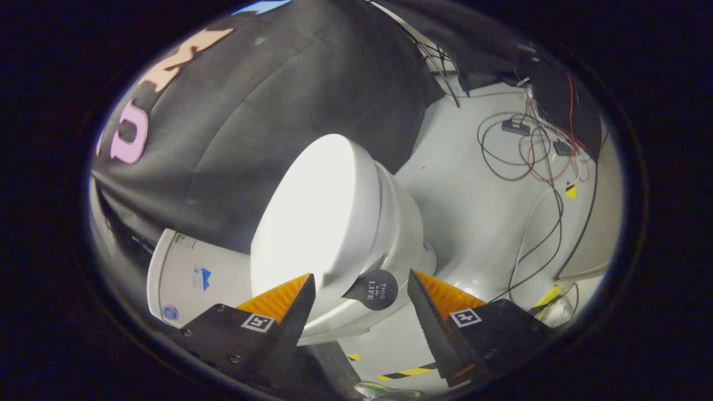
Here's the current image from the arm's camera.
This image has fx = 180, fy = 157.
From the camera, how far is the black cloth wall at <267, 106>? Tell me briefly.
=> Somewhere near 17.2 inches.
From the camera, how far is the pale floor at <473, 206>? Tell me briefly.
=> Somewhere near 19.3 inches.
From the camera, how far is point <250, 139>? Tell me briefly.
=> Somewhere near 19.1 inches.
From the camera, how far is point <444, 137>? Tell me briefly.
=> Somewhere near 27.8 inches.
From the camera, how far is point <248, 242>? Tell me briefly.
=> Somewhere near 29.3 inches.
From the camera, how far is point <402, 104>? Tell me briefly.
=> Somewhere near 24.9 inches.
